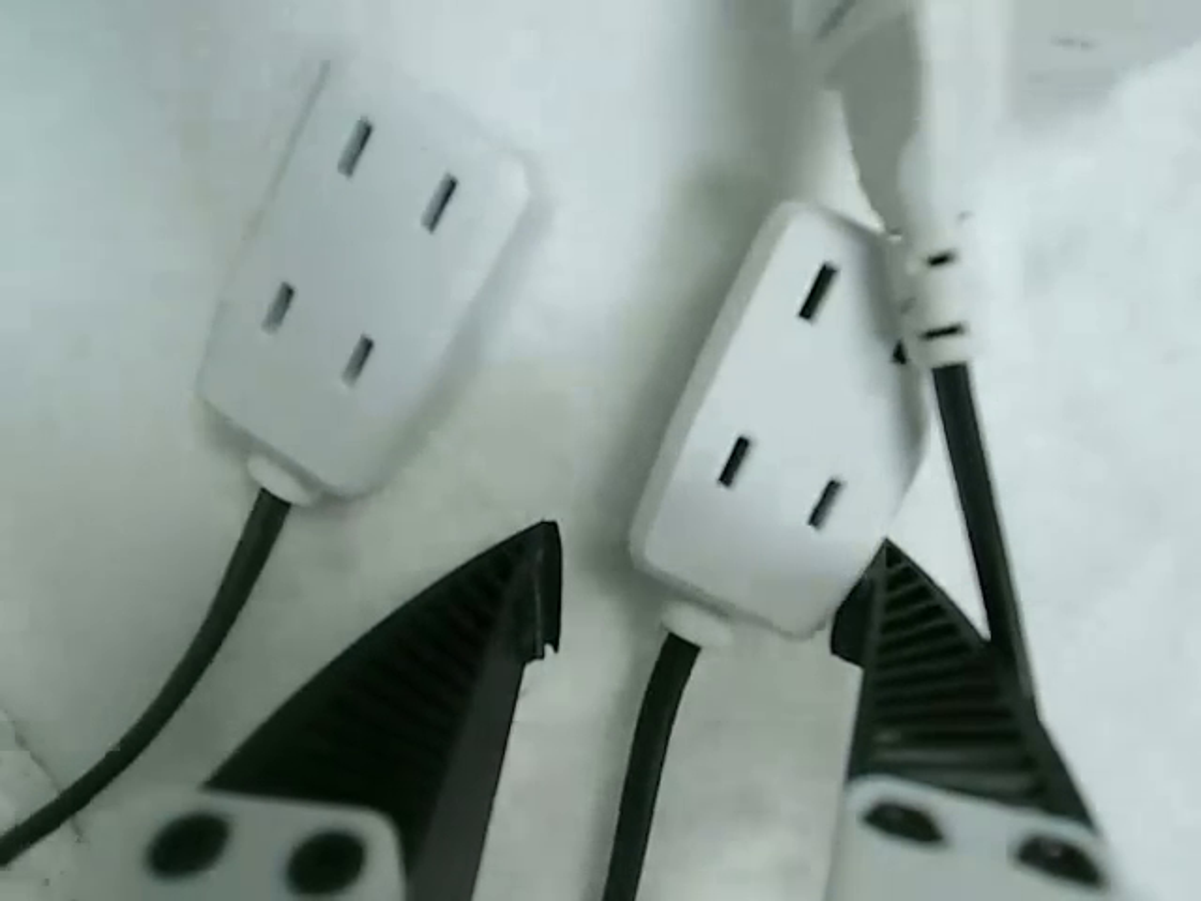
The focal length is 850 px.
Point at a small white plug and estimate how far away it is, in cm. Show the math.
Location: (794, 445)
Edge pixels: (716, 608), (884, 254)
Span in the image = √((884 - 716)² + (608 - 254)²) = 392 px
Physical span ≈ 4.9 cm
Depth = focal length × physical span / span in the image = 850 × 4.9 / 392 = 10.6 cm
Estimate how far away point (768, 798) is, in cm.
13.3
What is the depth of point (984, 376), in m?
0.121
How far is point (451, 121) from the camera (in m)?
0.109
